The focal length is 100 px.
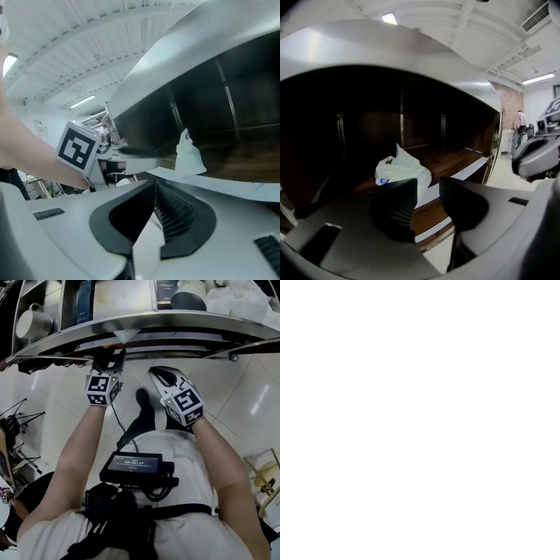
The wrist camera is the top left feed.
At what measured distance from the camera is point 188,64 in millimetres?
110

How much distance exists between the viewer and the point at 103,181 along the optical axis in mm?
185

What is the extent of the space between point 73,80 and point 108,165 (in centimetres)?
363.6

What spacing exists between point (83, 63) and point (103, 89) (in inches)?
62.12

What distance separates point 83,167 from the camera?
0.168m

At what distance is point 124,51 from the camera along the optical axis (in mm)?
2137

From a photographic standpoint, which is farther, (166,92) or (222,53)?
(166,92)

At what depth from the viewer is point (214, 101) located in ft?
1.314

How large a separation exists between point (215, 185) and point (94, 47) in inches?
114.18

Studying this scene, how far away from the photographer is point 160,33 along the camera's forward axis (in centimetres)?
164.7

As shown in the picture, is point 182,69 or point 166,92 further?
point 166,92

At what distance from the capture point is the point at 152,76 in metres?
0.174

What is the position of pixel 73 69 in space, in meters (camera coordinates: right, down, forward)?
(-1.845, -1.790, 2.184)

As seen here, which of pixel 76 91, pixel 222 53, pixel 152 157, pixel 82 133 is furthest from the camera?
pixel 76 91

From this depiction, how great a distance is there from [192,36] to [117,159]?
0.225 metres

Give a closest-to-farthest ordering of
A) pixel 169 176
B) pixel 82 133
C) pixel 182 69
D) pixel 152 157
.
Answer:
1. pixel 182 69
2. pixel 82 133
3. pixel 152 157
4. pixel 169 176

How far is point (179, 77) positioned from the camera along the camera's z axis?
0.140 metres

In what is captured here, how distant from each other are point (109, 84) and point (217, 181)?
433.7 cm

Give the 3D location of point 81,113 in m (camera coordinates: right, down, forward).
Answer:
(-2.597, -1.107, 4.277)

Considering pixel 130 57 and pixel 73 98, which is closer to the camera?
pixel 130 57

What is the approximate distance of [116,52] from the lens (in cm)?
211.0

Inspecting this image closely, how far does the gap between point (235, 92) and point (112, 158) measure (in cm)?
52.8

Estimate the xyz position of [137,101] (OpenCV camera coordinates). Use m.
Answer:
(-0.009, -0.097, 0.246)
